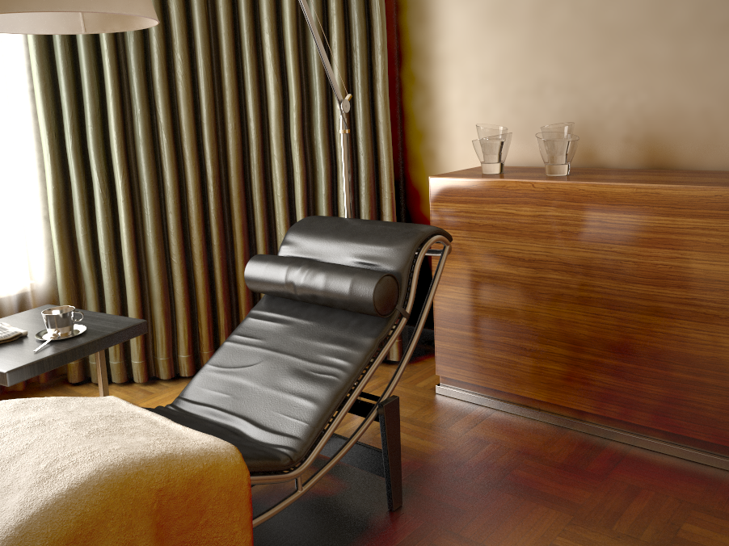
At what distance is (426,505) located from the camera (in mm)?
2196

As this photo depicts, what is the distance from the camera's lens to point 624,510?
83.4 inches

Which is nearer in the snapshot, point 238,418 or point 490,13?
point 238,418

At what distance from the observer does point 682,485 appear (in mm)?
2224

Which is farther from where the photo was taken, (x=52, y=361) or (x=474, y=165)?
(x=474, y=165)

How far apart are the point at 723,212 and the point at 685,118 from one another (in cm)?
56

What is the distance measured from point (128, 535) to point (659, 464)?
66.0 inches

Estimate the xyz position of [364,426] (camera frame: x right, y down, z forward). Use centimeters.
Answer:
(0, 43, 206)

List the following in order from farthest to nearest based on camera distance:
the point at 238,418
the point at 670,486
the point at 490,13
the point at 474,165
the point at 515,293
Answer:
1. the point at 474,165
2. the point at 490,13
3. the point at 515,293
4. the point at 670,486
5. the point at 238,418

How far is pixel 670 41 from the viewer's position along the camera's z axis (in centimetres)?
249

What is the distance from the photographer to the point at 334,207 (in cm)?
323

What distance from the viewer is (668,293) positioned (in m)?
2.27

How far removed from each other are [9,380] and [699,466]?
2088 millimetres

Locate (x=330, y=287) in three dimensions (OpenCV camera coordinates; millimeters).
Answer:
(-100, 41, 2142)

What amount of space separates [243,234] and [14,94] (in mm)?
1120

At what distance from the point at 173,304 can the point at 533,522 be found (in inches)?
73.0

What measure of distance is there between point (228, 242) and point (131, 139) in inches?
24.5

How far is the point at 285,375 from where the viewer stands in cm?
212

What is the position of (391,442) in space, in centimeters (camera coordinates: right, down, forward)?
(8, 49, 212)

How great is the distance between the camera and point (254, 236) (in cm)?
330

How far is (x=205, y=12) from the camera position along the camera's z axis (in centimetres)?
294

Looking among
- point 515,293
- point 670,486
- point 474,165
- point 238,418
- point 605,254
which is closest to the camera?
point 238,418

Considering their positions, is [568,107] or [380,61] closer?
[568,107]
